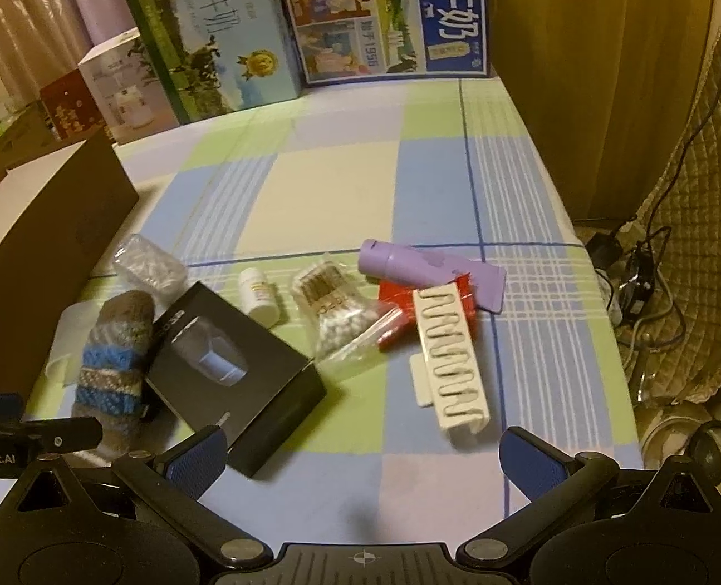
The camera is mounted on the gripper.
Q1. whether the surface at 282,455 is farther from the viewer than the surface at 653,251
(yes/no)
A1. No

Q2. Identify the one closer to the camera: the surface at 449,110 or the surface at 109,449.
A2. surface at 109,449

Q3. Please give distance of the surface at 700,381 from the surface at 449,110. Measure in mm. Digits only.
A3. 587

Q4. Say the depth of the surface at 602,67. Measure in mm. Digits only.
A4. 575

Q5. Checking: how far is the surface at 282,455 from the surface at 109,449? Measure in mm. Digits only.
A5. 123

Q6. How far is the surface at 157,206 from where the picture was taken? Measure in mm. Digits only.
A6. 457

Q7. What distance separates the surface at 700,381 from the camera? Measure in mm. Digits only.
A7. 514

